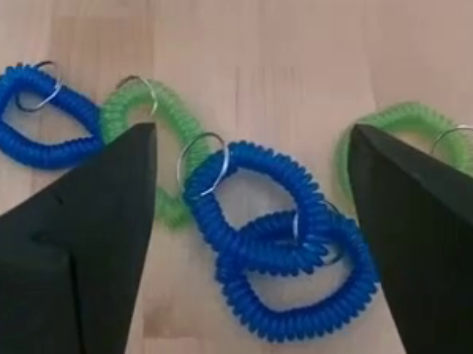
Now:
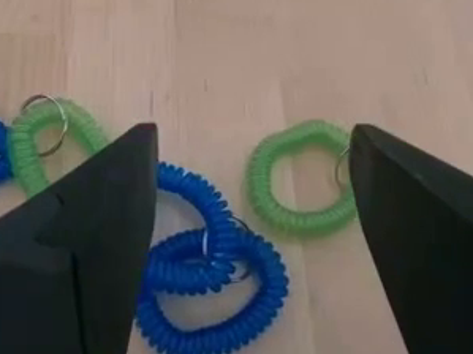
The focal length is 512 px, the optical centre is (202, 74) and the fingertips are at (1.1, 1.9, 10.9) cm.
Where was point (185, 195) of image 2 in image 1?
[275, 176]
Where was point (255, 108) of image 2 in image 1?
[345, 91]
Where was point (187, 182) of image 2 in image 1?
[276, 163]
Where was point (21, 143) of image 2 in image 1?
[113, 122]
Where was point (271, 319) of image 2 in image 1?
[365, 305]
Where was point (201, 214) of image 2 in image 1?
[292, 195]
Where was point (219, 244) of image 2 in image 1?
[310, 226]
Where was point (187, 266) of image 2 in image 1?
[278, 247]
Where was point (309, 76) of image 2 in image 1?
[401, 59]
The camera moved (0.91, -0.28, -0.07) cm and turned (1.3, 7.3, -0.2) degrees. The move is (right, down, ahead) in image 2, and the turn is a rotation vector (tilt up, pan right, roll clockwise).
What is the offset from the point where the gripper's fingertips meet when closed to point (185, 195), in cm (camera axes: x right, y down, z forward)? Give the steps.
Same point in image 1: (275, 176)
Lens distortion: small
Without the rotation = (275, 176) rotated by (-1.3, -7.3, 0.2) degrees = (209, 187)
Parallax in x = 209 - 185 = 24 px
Pixels from centre = 209 - 202 = 7 px
Depth = (focal length × move right - pixels from centre × move ahead) / parallax = (512 × 0.91 - 7 × (-0.07)) / 24 = (465.92 - (-0.49)) / 24 = 466.41 / 24 = 19.4 cm
Right of the camera = (x - centre x) × depth / focal length = (185 - 202) × 19.4 / 512 = -0.6 cm
Down from the camera = (y - centre y) × depth / focal length = (195 - 74) × 19.4 / 512 = 4.6 cm
Offset = (right, down, depth) - fingertips = (-0.6, 4.6, 19.4) - (1.1, 1.9, 10.9) = (-1.7, 2.7, 8.5) cm
Between the fingers? no
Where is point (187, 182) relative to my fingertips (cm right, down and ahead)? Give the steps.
Same point in image 1: (276, 163)
Lens distortion: small
Without the rotation = (276, 163) rotated by (-1.3, -7.3, 0.2) degrees = (210, 174)
Parallax in x = 210 - 187 = 23 px
Pixels from centre = 210 - 202 = 8 px
Depth = (focal length × move right - pixels from centre × move ahead) / parallax = (512 × 0.91 - 8 × (-0.07)) / 23 = (465.92 - (-0.56)) / 23 = 466.48 / 23 = 20.3 cm
Right of the camera = (x - centre x) × depth / focal length = (187 - 202) × 20.3 / 512 = -0.6 cm
Down from the camera = (y - centre y) × depth / focal length = (182 - 74) × 20.3 / 512 = 4.3 cm
Offset = (right, down, depth) - fingertips = (-0.6, 4.3, 20.3) - (1.1, 1.9, 10.9) = (-1.7, 2.4, 9.4) cm
Between the fingers? no
